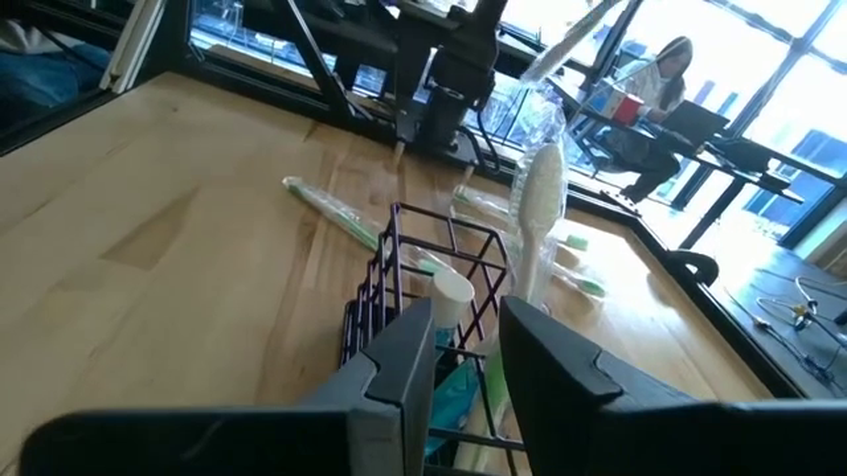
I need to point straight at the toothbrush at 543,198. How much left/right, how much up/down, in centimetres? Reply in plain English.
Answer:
To center the toothbrush at 543,198 on the tool axis, the gripper moves 2.7 cm right and 1.7 cm up.
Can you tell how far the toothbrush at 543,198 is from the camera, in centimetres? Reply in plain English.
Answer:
Looking through the camera, the toothbrush at 543,198 is about 14.5 cm away.
